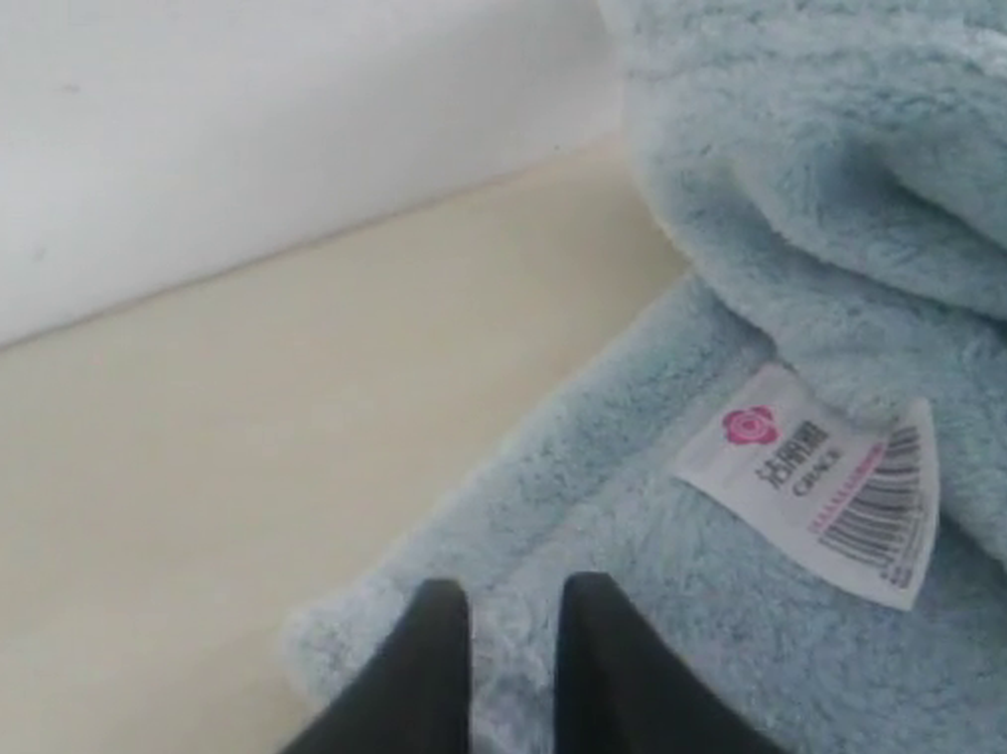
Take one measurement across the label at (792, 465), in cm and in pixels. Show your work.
Real span ≈ 3.7 cm
Edges: (699, 434), (937, 513)
Apparent span = √((937 - 699)² + (513 - 434)²) = 251 px
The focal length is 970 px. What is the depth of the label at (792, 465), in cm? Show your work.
Depth = focal length · real span / apparent span = 970 · 3.7 / 251 = 14.3 cm
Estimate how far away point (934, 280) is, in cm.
14.0
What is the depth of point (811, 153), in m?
0.13
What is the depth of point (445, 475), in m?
0.17
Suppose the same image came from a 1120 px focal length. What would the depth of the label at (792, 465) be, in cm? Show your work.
Depth = focal length · real span / apparent span = 1120 · 3.7 / 251 = 16.5 cm
